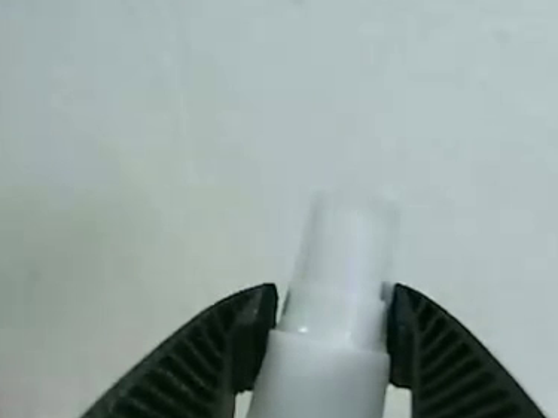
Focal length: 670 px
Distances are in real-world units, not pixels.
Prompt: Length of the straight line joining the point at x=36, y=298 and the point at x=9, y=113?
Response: 8.5 cm

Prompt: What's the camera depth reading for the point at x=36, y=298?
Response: 30.1 cm

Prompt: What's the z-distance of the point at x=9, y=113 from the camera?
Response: 31.9 cm

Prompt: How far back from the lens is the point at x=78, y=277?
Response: 30.2 cm

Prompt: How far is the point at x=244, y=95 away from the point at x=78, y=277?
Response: 11.0 cm

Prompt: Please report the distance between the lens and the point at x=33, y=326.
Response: 29.8 cm

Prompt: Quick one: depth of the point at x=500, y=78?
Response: 31.3 cm

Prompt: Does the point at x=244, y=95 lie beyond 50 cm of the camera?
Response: Nope

